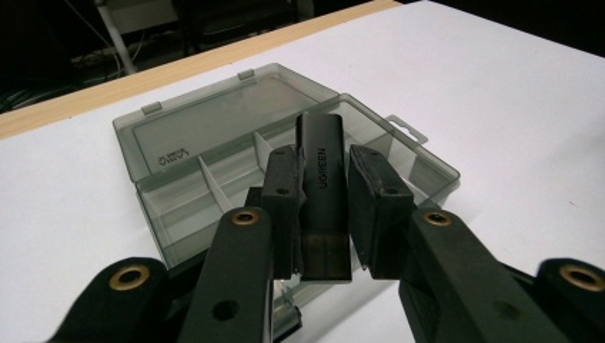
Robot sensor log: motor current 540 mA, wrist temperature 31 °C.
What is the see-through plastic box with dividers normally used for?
It is used for storing and sorting small items in separate compartments.
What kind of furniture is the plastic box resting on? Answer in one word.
Table
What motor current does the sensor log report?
540 mA
I need to know if point (87, 72) is closer than 33 in to the camera. True or false?
False
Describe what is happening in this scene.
A black two-fingered gripper has a small dark device with UGREEN printed on it between its jaws. Behind it, an open, see-through grey plastic box with compartments lies on a white surface. The background beyond the table is dark and cluttered.
